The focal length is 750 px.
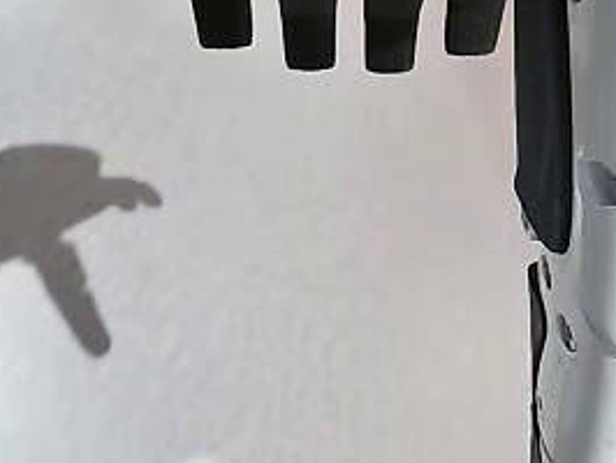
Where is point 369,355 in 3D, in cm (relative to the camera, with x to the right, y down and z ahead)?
(5.9, 11.2, 72.4)

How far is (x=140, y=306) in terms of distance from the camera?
64.1 cm

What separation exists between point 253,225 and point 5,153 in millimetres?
214

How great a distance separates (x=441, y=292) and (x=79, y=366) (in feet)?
1.140

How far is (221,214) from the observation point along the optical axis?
26.86 inches

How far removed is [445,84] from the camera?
32.23 inches

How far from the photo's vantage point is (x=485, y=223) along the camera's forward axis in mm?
808

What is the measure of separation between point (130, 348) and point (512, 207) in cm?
43.3

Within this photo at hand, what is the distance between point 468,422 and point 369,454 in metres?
0.113

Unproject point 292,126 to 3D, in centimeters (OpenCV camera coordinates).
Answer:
(-1.4, -10.3, 72.8)

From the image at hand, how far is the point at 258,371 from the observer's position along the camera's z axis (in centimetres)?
67.7

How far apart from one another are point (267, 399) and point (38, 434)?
0.594 feet

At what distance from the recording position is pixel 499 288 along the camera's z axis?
2.631 ft

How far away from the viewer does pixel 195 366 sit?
0.654 meters

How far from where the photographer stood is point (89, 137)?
0.640 m

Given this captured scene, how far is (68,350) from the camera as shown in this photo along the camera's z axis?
613 millimetres

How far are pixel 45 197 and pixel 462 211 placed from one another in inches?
16.28

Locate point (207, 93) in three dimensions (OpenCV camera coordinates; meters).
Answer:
(-0.093, -0.128, 0.693)
